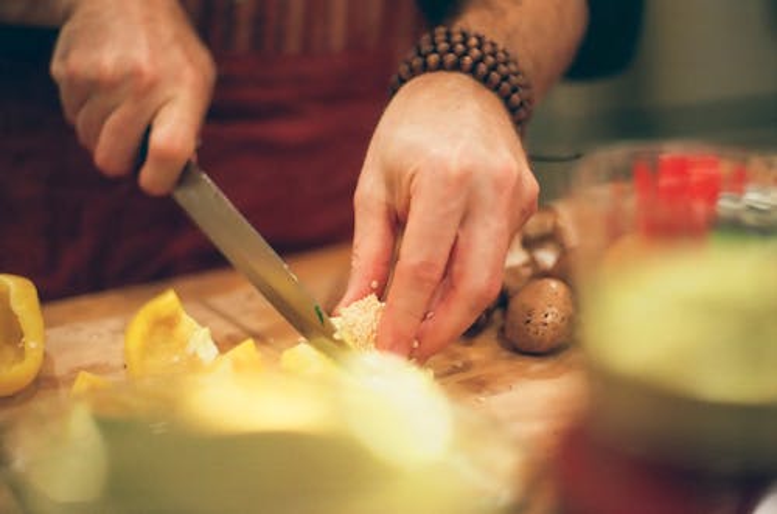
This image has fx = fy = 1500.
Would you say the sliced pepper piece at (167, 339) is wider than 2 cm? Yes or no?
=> Yes
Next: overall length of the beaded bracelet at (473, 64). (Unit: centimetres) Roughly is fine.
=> 7 cm
